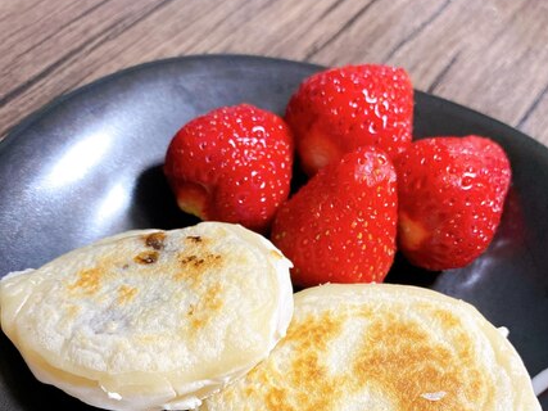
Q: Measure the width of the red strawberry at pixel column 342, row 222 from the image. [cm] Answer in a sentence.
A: Side to side, the width of the red strawberry at pixel column 342, row 222 is about 3.0 centimetres.
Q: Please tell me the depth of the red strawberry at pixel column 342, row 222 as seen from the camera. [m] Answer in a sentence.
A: In camera coordinates, the red strawberry at pixel column 342, row 222 has a depth of 0.325 metres.
